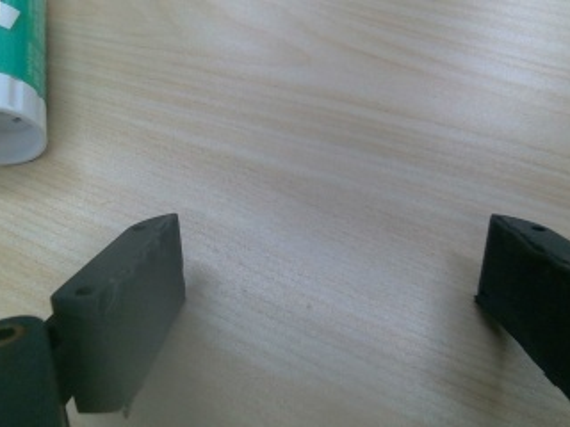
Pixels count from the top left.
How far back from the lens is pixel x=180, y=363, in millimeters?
102 millimeters
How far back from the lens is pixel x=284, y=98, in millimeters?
142 millimeters
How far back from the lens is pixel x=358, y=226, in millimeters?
118 millimeters
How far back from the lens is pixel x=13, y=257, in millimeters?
115 millimeters
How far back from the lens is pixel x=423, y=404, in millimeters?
96 millimeters
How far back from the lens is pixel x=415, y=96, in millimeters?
143 millimeters
